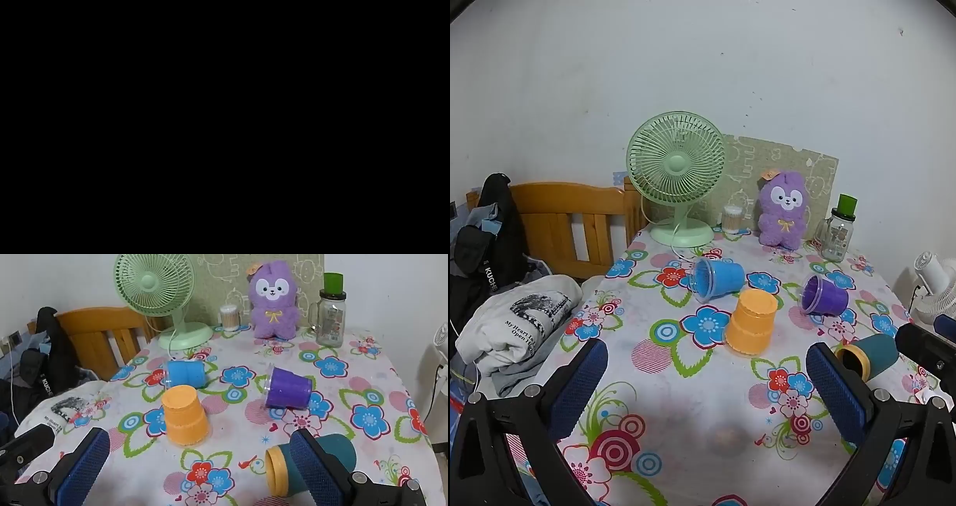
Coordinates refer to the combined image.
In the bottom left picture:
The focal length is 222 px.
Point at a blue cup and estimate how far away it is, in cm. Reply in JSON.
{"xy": [185, 374], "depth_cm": 41.8}
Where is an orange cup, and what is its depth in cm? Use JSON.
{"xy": [185, 416], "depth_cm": 30.4}
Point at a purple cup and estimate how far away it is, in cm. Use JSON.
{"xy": [288, 388], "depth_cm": 32.8}
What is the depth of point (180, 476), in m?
0.282
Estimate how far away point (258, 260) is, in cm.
58.0
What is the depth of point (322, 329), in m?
0.491
